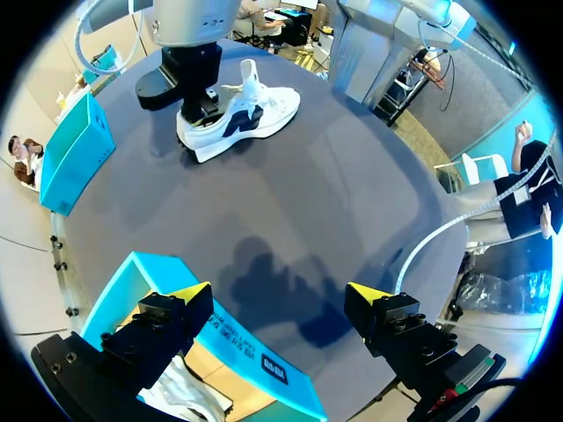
How far into the scene is the surface at x=273, y=263, counting from the camera? Answer in a sentence. -> The surface at x=273, y=263 is at a depth of 333 mm.
What's the depth to the white shoe near x=251, y=109? Answer in a sentence. -> The camera is separated from the white shoe near x=251, y=109 by 335 mm.
Of the surface at x=238, y=372 and the surface at x=406, y=179, which is a longer way from the camera? Answer in a sentence. -> Of the surface at x=238, y=372 and the surface at x=406, y=179, the more distant from the viewpoint is the surface at x=406, y=179.
What's nearer the camera in this picture, the surface at x=273, y=234 or the surface at x=201, y=80? Answer in a sentence. -> Measured from the camera, the closer of the surface at x=273, y=234 and the surface at x=201, y=80 is the surface at x=201, y=80.
